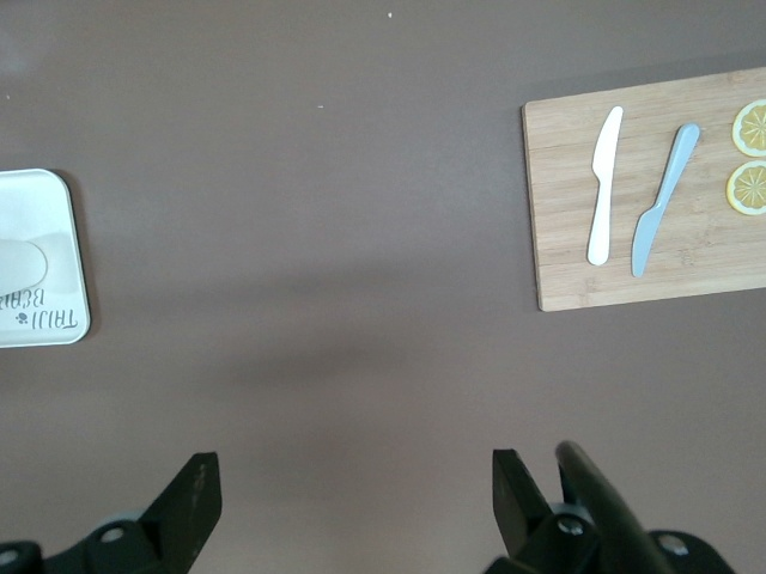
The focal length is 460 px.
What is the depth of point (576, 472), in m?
0.151
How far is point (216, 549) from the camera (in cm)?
63.2
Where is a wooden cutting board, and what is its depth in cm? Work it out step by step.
Location: (709, 250)
Opposite edges: (641, 86), (664, 296)
Span in pixels = sqrt((664 - 641)**2 + (296 - 86)**2) = 211 px
Physical span ~ 23.6 cm
Depth = focal length * physical span / span in pixels = 460 * 23.6 / 211 = 51.5 cm
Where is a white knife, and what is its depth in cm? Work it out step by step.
Location: (605, 152)
Opposite edges: (595, 264), (610, 111)
Span in pixels = sqrt((610 - 595)**2 + (264 - 111)**2) = 154 px
Physical span ~ 16.9 cm
Depth = focal length * physical span / span in pixels = 460 * 16.9 / 154 = 50.5 cm
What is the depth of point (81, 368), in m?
0.606
